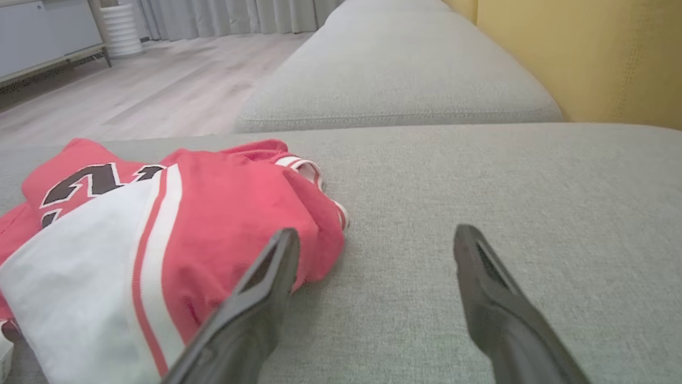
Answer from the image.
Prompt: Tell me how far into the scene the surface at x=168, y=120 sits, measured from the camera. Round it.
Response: The camera is separated from the surface at x=168, y=120 by 1.75 metres.

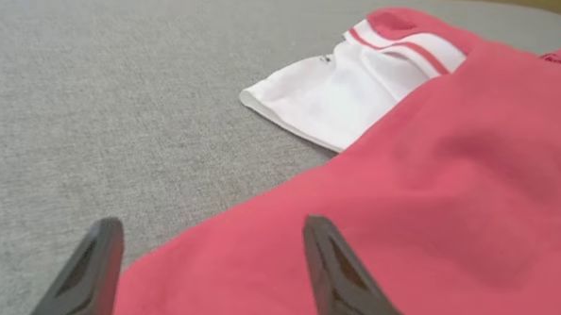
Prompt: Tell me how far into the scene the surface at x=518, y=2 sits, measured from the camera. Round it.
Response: The camera is separated from the surface at x=518, y=2 by 0.75 metres.

